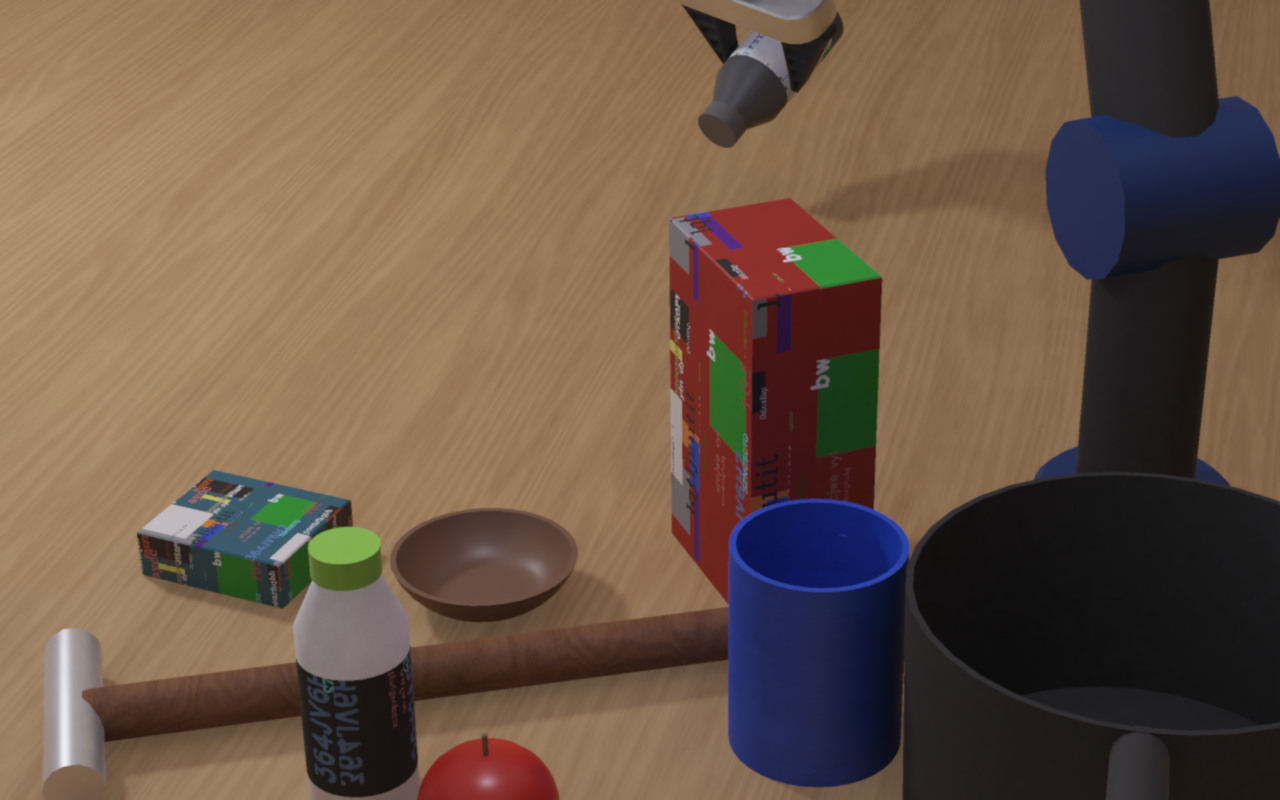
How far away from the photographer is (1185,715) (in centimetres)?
108.9

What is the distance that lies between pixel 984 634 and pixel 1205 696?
110 millimetres

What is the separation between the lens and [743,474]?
1.130 metres

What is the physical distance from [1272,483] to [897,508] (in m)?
0.205

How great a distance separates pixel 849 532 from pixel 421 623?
0.754ft

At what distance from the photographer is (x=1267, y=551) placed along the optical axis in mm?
1048

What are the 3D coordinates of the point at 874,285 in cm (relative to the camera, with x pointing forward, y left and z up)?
(110.0, -10.8, 5.3)

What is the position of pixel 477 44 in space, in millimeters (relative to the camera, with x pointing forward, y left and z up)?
(1935, 132, 288)

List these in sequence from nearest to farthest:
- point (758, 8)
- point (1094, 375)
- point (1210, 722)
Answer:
point (1210, 722) → point (1094, 375) → point (758, 8)

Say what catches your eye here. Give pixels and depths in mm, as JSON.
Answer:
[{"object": "box", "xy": [240, 537], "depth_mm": 1197}]

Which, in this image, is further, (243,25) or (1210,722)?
(243,25)

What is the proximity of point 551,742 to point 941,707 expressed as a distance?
0.693 ft

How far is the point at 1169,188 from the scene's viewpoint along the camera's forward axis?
3.600ft

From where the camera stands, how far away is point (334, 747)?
101.4 cm

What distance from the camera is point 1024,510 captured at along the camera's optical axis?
106.0 centimetres

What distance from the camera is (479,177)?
5.523 ft

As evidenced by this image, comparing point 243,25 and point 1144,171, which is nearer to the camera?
point 1144,171

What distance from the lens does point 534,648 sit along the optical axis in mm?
1110
